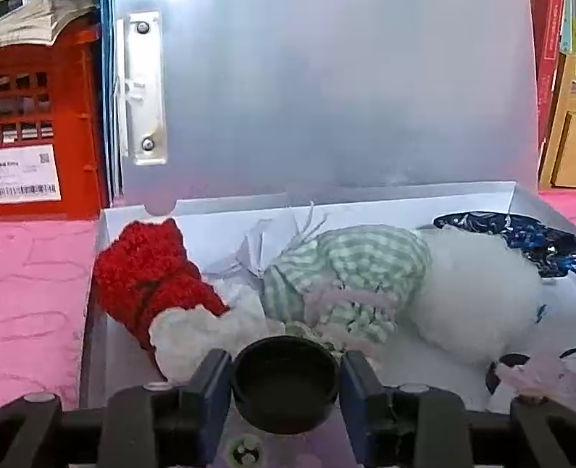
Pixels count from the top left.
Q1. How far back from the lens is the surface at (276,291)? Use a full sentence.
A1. In camera coordinates, the surface at (276,291) has a depth of 25.8 centimeters.

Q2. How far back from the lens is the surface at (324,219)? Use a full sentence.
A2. In camera coordinates, the surface at (324,219) has a depth of 34.8 centimeters.

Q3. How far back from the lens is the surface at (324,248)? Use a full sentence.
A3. In camera coordinates, the surface at (324,248) has a depth of 26.8 centimeters.

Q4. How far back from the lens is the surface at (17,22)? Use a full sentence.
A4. In camera coordinates, the surface at (17,22) has a depth of 23.8 centimeters.

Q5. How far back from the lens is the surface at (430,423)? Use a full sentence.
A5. In camera coordinates, the surface at (430,423) has a depth of 8.8 centimeters.

